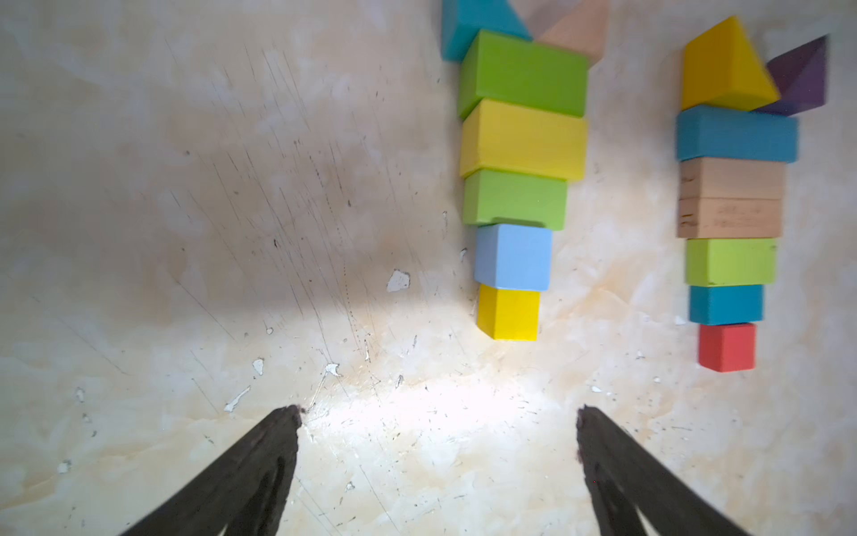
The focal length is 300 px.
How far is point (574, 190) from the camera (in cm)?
18.6
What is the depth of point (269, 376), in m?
0.152
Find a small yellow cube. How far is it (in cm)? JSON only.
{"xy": [510, 313], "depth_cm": 15.2}
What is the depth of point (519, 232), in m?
0.147
